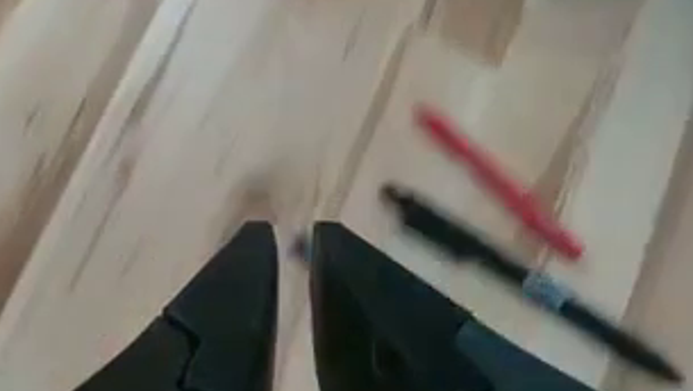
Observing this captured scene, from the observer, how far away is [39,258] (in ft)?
0.793

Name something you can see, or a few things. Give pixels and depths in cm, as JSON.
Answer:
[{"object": "red pen", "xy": [494, 182], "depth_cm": 30.1}]

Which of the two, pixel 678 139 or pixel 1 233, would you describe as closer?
pixel 1 233

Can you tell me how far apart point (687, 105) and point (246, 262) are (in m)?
0.296

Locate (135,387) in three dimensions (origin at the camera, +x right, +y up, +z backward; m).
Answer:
(-0.018, -0.016, -0.060)

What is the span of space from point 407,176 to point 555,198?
0.064m

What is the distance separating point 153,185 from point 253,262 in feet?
0.578

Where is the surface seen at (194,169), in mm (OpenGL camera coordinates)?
(-55, 9, -261)

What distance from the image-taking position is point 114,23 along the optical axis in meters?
0.254

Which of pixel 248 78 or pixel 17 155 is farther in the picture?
pixel 248 78

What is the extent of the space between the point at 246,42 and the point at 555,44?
13.1 centimetres

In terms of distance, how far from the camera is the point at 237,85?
10.58 inches

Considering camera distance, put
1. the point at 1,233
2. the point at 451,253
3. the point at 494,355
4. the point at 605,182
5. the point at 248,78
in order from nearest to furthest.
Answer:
the point at 494,355
the point at 1,233
the point at 248,78
the point at 451,253
the point at 605,182

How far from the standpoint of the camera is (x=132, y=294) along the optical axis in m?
0.252

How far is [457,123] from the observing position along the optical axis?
0.298m

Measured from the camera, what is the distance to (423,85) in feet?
0.966

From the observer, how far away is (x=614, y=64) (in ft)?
1.068

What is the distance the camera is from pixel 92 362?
0.808ft
